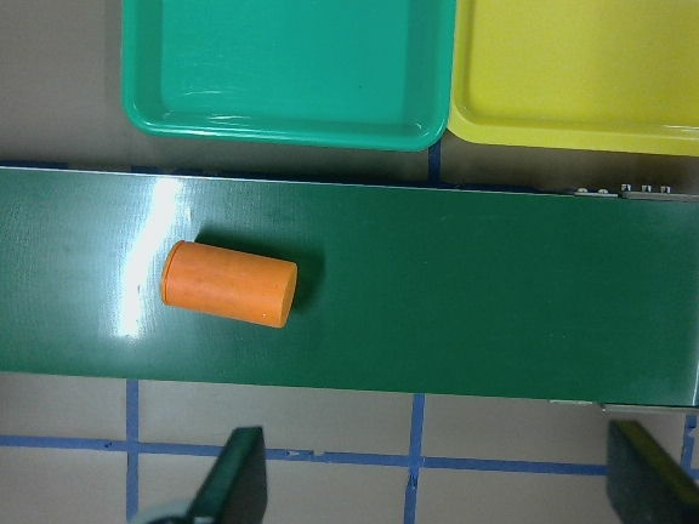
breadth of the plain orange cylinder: 4.5 cm
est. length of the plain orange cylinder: 8.7 cm
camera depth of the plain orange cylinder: 37.5 cm
